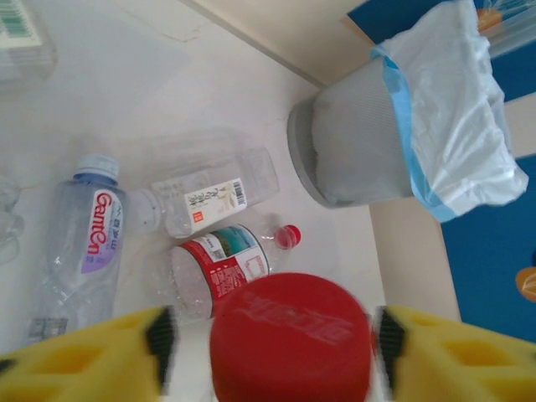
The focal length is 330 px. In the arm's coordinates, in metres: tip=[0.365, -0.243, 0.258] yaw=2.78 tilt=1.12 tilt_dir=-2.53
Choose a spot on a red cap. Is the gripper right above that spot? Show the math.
Red cap: at (288, 335)
Spot straight below the gripper: (273, 323)
Gap right in the picture: about -0.002 m
Gap up in the picture: about -0.003 m
Picture right, in the arm's axes = (cos(yaw), sin(yaw)) = (cos(2.78), sin(2.78)) = (-0.935, 0.354)
Picture up, in the arm's axes = (-sin(yaw), cos(yaw)) = (-0.354, -0.935)
Move = gap right * picture right + gap up * picture up = -0.002 * (-0.935, 0.354) + (-0.003) * (-0.354, -0.935) = (0.003, 0.002) m
Target = tip + move = (0.365, -0.243) + (0.003, 0.002) = (0.368, -0.241) m
Length of the move = sqrt(0.003^2 + 0.002^2) = 0.004 m
Lined up (within 0.02 m)? 0.004 < 0.02, so yes
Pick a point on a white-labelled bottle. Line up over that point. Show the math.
White-labelled bottle: at (209, 193)
Spot straight below the gripper: (273, 323)
Gap right in the picture: about 0.116 m (measured parallel to the ground, though from here the point appears left of the landing spot)
Gap up in the picture: about 0.132 m
Picture right, in the arm's axes = (cos(yaw), sin(yaw)) = (cos(2.78), sin(2.78)) = (-0.935, 0.354)
Picture up, in the arm's axes = (-sin(yaw), cos(yaw)) = (-0.354, -0.935)
Move = gap right * picture right + gap up * picture up = 0.116 * (-0.935, 0.354) + 0.132 * (-0.354, -0.935) = (-0.155, -0.082) m
Target = tip + move = (0.365, -0.243) + (-0.155, -0.082) = (0.210, -0.325) m
Length of the move = sqrt((-0.155)^2 + (-0.082)^2) = 0.175 m
Lined up before moving (within 0.02 m)? 0.175 >= 0.02, so no
